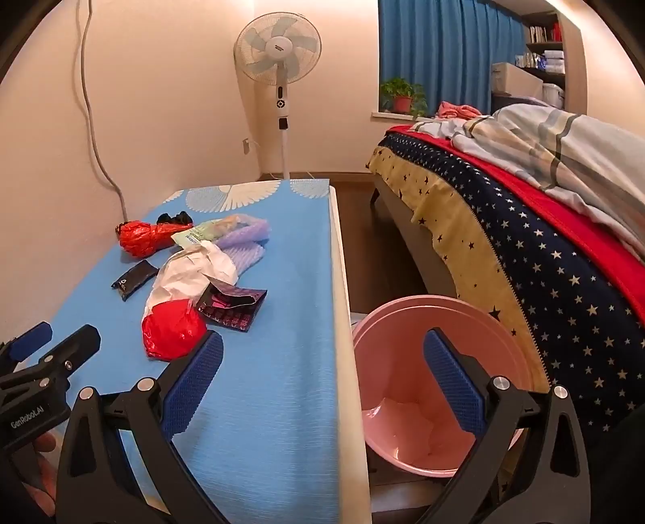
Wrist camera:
* **nearer of the spot at (x=307, y=446) and the spot at (x=357, y=172):** the spot at (x=307, y=446)
* **camera-to-spot at (x=143, y=110) distance:** 400 millimetres
* **the spot at (x=452, y=358) camera depth:** 78 millimetres
* **camera depth of the spot at (x=190, y=388):** 72 millimetres
* **the spot at (x=350, y=475) camera range:** 129 millimetres
* **sensor-to-spot at (x=300, y=71) distance:** 987 millimetres
* **measured distance the spot at (x=143, y=110) to the spot at (x=307, y=446):** 720 millimetres
